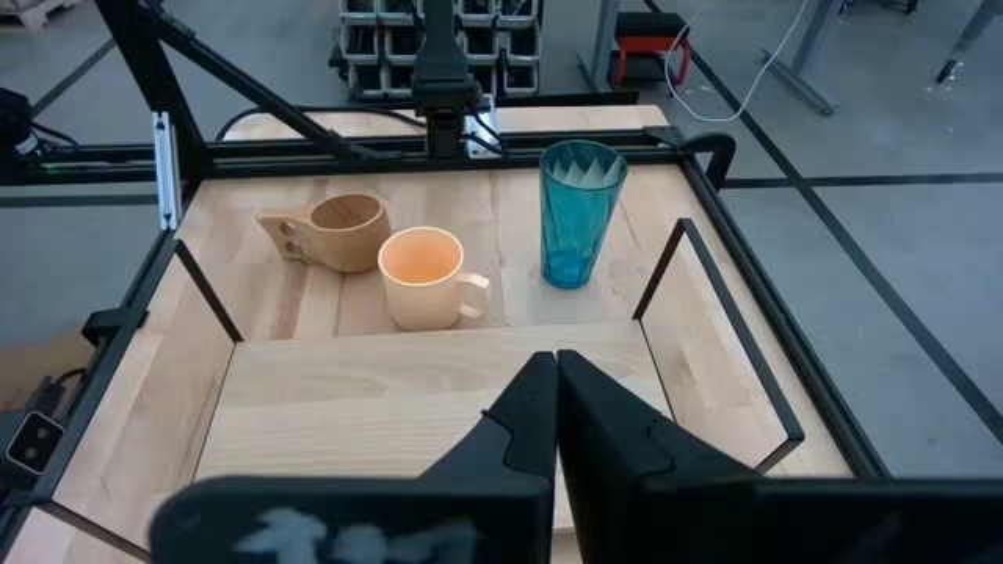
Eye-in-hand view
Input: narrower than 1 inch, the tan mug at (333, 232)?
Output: No.
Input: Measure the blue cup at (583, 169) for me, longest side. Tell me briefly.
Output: Probably 6.4 inches.
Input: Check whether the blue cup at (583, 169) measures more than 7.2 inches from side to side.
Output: No.
